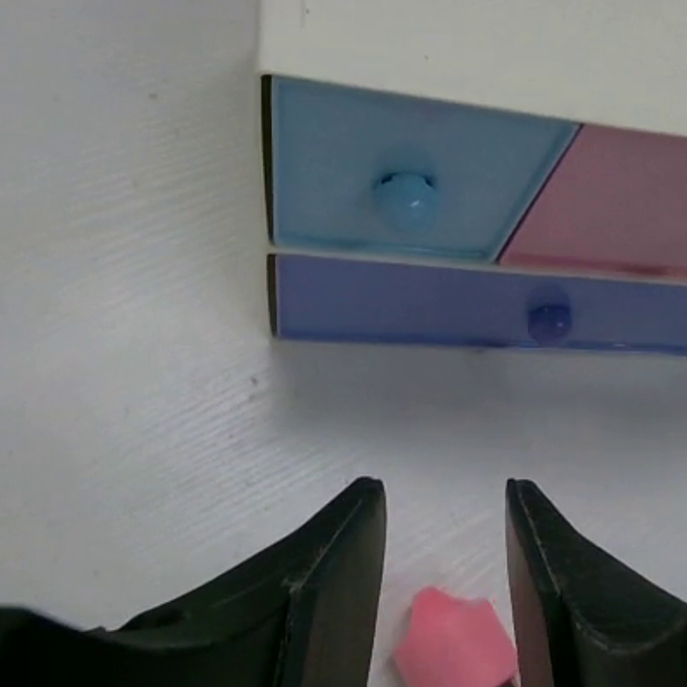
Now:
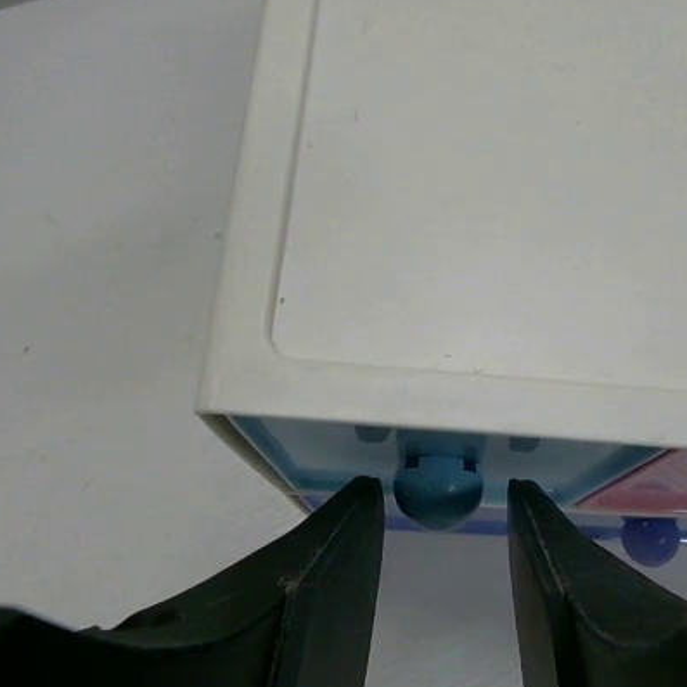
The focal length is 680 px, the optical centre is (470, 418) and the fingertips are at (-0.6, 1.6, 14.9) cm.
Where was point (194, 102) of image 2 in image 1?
out of view
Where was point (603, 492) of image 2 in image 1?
[517, 234]
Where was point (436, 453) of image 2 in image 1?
[406, 171]
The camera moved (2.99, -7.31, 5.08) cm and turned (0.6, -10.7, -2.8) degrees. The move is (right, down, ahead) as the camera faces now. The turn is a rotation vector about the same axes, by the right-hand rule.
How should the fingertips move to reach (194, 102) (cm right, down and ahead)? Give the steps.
Match in image 1: out of view, so can't triangulate
Depth by eye ≈ 30.1 cm
Right of the camera ≈ -12.4 cm
Down from the camera ≈ -14.1 cm
Offset = (right, down, depth) - fingertips = (-12.4, -14.1, 30.1) - (-0.6, 1.6, 14.9) = (-11.8, -15.7, 15.2) cm
Between the fingers? no
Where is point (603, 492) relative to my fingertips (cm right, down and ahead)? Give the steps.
Match in image 1: (517, 234)
Lens distortion: small
Without the rotation = (517, 234) rotated by (-0.6, 10.7, 2.8) degrees = (657, 242)
Parallax in y = 242 - 492 = -250 px
Pixels from centre = 242 - 418 = -176 px
Depth = (focal length × move down - pixels from centre × move ahead) / parallax = (680 × (-7.31) - (-176) × 5.08) / (-250) = (-4970.8 - (-894.08)) / (-250) = -4076.72 / (-250) = 16.3 cm
Right of the camera = (x - centre x) × depth / focal length = (603 - 470) × 16.3 / 680 = 3.2 cm
Down from the camera = (y - centre y) × depth / focal length = (492 - 418) × 16.3 / 680 = 1.8 cm
Offset = (right, down, depth) - fingertips = (3.2, 1.8, 16.3) - (-0.6, 1.6, 14.9) = (3.8, 0.2, 1.4) cm
Between the fingers? maybe
